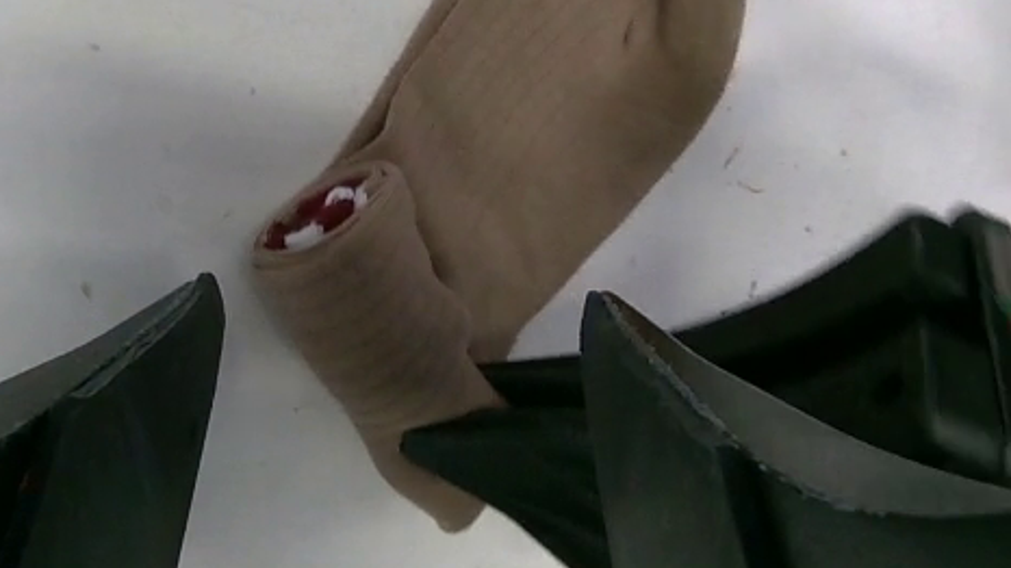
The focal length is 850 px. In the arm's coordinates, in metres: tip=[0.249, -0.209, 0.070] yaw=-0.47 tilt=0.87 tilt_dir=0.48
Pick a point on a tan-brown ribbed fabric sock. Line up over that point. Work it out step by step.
Tan-brown ribbed fabric sock: at (565, 63)
Where the gripper would land: (311, 259)
Gap right in the image ≈ 0.062 m
Gap up in the image ≈ 0.041 m
Image right, in the arm's axes = (cos(yaw), sin(yaw)) = (cos(-0.47), sin(-0.47)) = (0.892, -0.453)
Image up, in the arm's axes = (-sin(yaw), cos(yaw)) = (0.453, 0.892)
Move = gap right · image right + gap up · image up = 0.062 · (0.892, -0.453) + 0.041 · (0.453, 0.892) = (0.074, 0.008) m
New position = tip + move = (0.249, -0.209) + (0.074, 0.008) = (0.323, -0.201) m
Distance to move = √(0.074² + 0.008²) = 0.074 m
Lined up before the move (within 0.02 m)? 0.074 ≥ 0.02, so no
